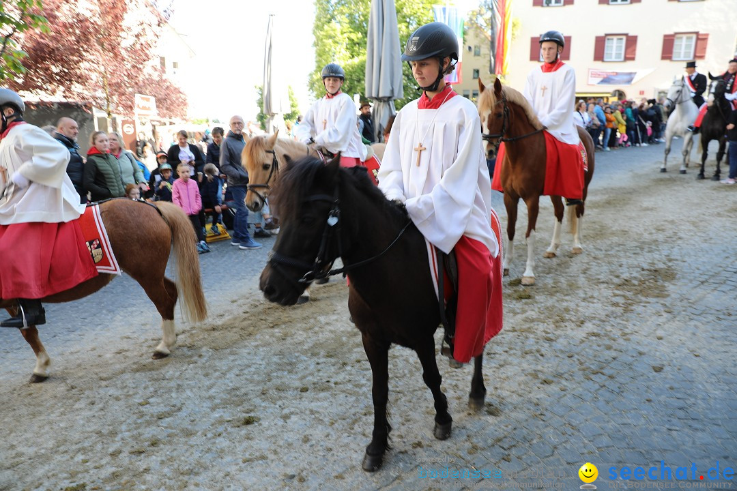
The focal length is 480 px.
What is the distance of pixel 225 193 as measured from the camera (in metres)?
9.84

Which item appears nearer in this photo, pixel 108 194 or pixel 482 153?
pixel 482 153

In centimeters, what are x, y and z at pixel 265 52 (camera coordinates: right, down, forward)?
(-262, -492, 1228)

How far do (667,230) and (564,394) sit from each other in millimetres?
6094

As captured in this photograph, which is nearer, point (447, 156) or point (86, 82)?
point (447, 156)

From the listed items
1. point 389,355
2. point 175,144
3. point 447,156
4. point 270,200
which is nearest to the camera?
point 270,200

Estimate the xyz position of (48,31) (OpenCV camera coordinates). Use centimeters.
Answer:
(-421, -282, 633)

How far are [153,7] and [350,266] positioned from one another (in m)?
15.0

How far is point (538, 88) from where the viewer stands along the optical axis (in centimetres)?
669

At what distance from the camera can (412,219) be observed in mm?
2711

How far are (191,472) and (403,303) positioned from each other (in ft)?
5.70

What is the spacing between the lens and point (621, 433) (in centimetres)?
319

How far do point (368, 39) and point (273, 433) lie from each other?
923 cm

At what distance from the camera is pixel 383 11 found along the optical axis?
1031cm

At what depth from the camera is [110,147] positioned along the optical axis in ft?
23.1

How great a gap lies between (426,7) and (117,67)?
2481cm

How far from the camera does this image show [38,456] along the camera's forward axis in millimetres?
3223

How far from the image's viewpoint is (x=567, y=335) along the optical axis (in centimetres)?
472

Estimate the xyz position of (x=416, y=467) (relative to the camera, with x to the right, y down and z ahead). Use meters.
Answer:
(0.30, 1.37, 2.97)

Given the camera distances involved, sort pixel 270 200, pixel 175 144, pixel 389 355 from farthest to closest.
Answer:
pixel 175 144 > pixel 389 355 > pixel 270 200

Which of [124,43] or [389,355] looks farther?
[124,43]

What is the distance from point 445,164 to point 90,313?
5030 mm

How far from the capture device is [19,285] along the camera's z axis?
3.98 m
